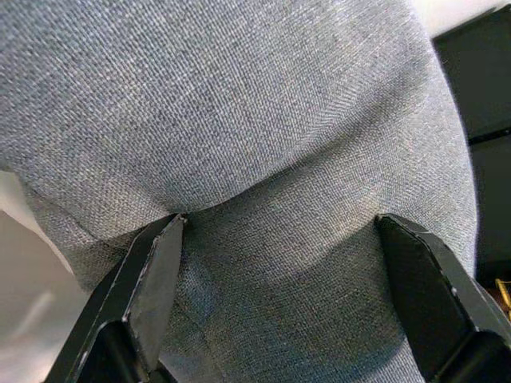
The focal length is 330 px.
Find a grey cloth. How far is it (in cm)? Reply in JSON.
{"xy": [263, 119], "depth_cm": 8.3}
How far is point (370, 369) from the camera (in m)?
0.095
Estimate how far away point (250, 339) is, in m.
0.102
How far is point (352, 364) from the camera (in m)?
0.096
